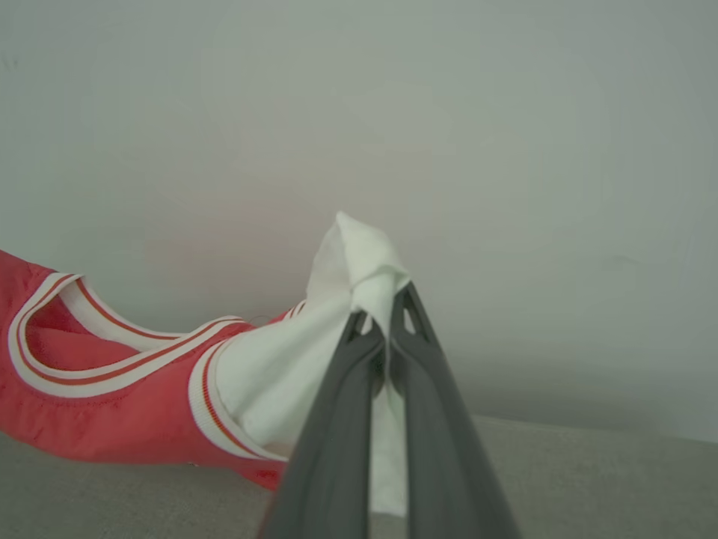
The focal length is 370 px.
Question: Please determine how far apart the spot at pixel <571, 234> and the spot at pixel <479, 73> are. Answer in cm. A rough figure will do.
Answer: approx. 17 centimetres

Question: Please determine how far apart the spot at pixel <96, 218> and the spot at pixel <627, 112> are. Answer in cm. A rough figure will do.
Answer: approx. 52 centimetres

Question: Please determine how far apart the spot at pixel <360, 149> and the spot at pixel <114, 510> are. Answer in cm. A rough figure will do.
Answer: approx. 32 centimetres

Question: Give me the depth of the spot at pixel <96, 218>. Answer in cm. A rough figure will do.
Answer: approx. 41 centimetres

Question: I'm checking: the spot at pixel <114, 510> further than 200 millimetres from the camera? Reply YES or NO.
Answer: YES

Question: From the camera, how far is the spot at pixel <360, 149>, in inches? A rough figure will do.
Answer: approx. 12 inches

